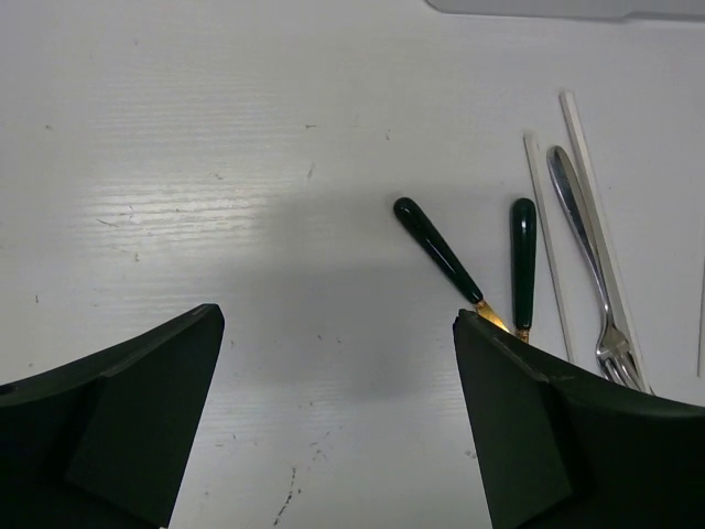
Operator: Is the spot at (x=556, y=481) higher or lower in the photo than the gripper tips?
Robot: lower
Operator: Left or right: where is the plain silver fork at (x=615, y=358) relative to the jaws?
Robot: right
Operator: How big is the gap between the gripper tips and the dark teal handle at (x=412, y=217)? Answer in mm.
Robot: approximately 124mm
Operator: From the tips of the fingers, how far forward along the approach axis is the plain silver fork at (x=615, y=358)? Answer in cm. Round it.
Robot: approximately 6cm
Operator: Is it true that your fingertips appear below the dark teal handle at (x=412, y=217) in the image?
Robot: yes
